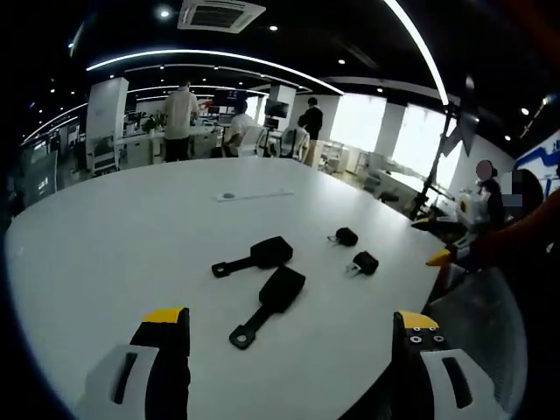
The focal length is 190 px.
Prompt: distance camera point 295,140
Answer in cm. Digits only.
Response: 277.3

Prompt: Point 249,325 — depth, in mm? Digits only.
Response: 224

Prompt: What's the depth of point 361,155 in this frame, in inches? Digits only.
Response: 149.4

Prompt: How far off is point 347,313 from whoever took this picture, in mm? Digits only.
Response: 272

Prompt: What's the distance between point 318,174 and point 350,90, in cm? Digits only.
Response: 509.5

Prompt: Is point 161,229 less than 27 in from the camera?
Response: Yes.

